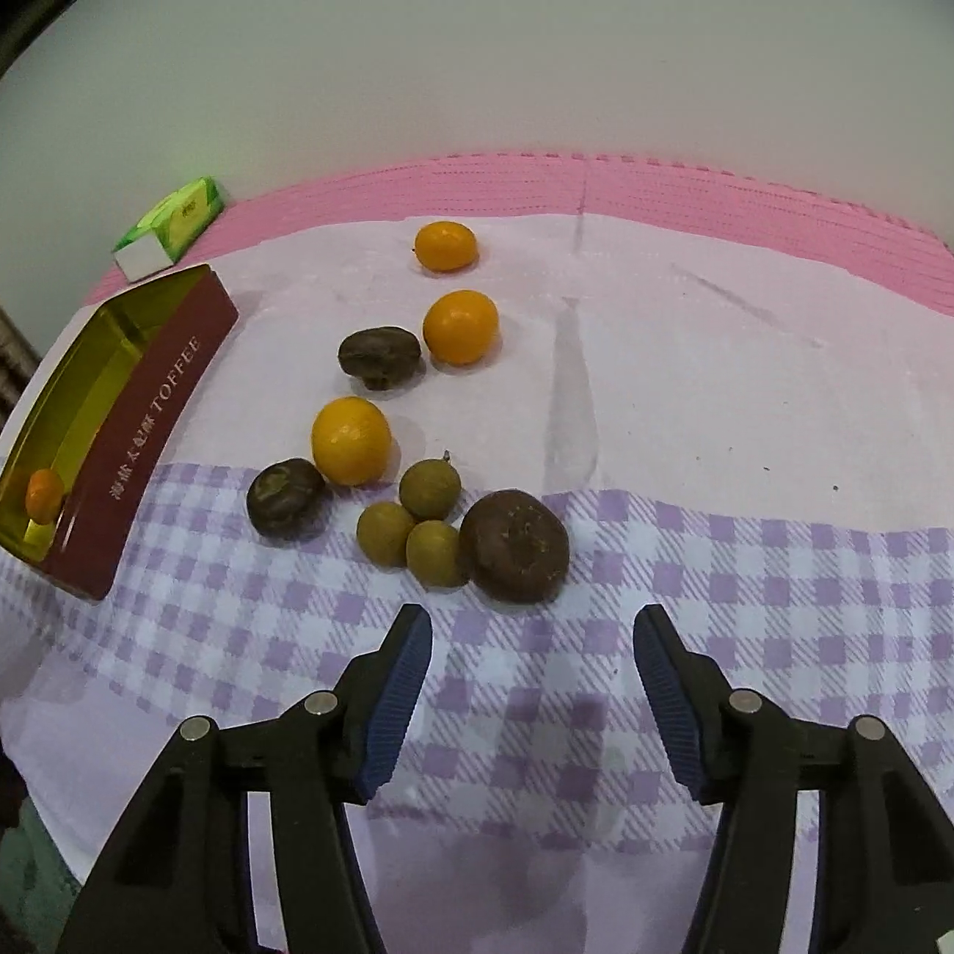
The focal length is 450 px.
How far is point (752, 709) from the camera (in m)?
0.072
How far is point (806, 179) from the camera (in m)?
0.326
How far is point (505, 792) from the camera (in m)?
0.137
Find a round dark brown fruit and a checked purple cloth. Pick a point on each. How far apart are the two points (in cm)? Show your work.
Round dark brown fruit: at (512, 544), depth ≈ 15.5 cm
Checked purple cloth: at (536, 756), depth ≈ 14.2 cm
Difference across the image ≈ 7.6 cm
Depth difference = 15.5 - 14.2 = 1.3 cm
Total distance = sqrt(difference across the image^2 + depth difference^2) = sqrt(7.6^2 + 1.3^2) = 7.7 cm
